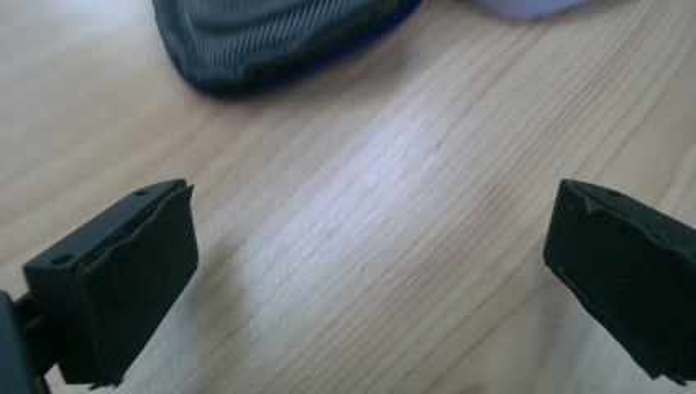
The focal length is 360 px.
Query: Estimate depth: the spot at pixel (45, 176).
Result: 114 mm.
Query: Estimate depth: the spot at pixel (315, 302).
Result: 100 mm.
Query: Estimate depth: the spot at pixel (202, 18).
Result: 125 mm.
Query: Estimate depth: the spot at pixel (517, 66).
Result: 140 mm.
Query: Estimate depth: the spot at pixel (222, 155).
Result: 119 mm.
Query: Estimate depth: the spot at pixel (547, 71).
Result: 139 mm.
